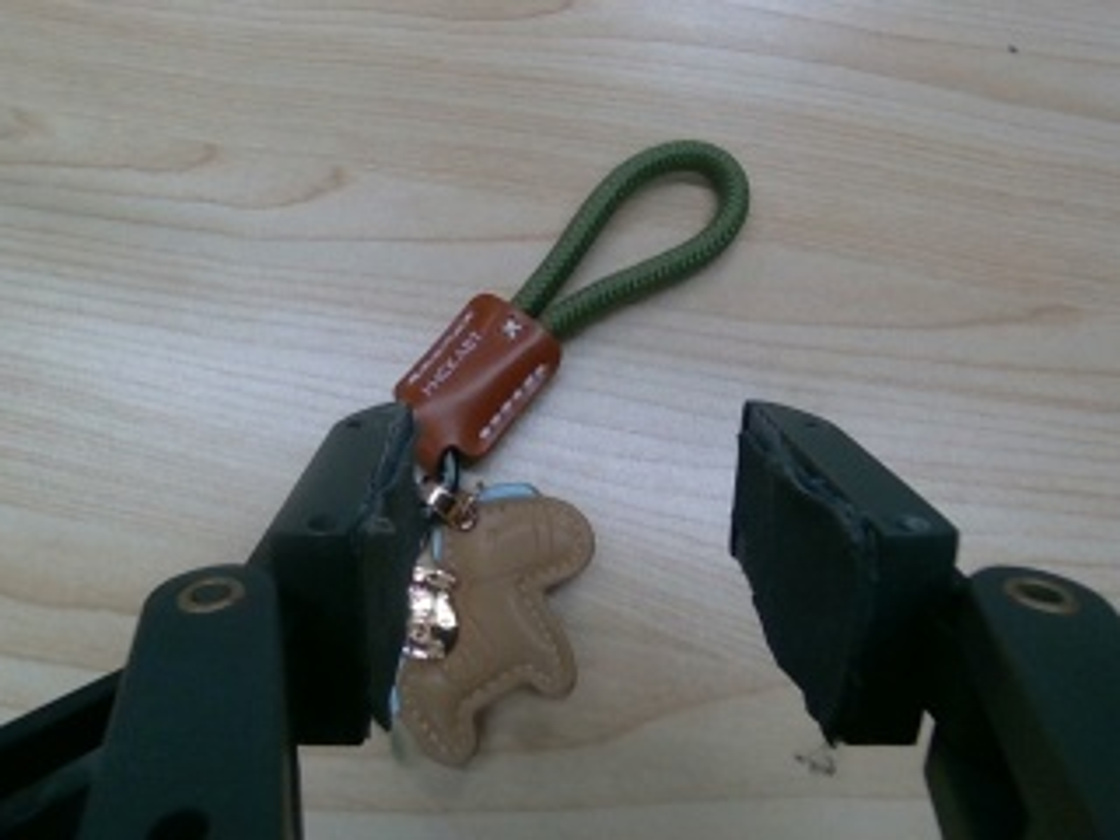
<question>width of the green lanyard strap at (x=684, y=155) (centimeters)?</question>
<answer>2.8 cm</answer>
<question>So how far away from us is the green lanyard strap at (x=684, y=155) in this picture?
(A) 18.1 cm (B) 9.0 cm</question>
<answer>(A)</answer>
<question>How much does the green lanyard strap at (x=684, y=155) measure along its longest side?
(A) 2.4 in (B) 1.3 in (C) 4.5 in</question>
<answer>(A)</answer>
